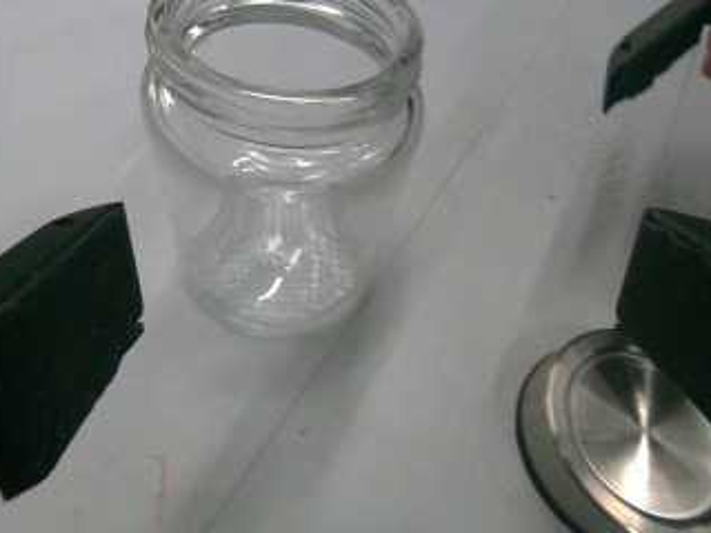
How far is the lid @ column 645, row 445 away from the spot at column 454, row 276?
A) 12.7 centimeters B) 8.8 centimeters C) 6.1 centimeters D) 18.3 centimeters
B
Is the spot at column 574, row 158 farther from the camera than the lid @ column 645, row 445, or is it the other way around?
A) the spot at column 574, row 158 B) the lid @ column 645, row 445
A
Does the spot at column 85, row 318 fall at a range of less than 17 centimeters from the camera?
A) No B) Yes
B
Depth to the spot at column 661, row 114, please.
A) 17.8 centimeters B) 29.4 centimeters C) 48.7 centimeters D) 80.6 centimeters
B
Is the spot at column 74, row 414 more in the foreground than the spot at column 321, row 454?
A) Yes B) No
A
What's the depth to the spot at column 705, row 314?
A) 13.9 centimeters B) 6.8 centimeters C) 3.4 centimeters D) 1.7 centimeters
B
